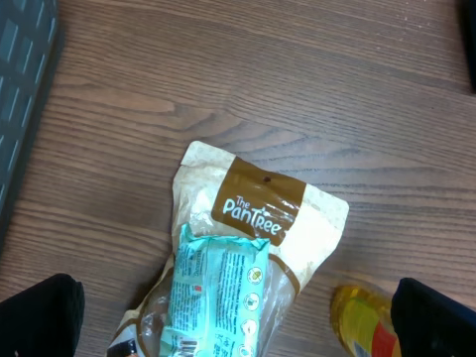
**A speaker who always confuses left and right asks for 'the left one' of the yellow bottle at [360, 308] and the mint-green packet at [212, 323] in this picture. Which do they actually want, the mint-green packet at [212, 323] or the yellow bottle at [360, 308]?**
the yellow bottle

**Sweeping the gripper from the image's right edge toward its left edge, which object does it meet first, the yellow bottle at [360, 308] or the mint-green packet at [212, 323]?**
the yellow bottle

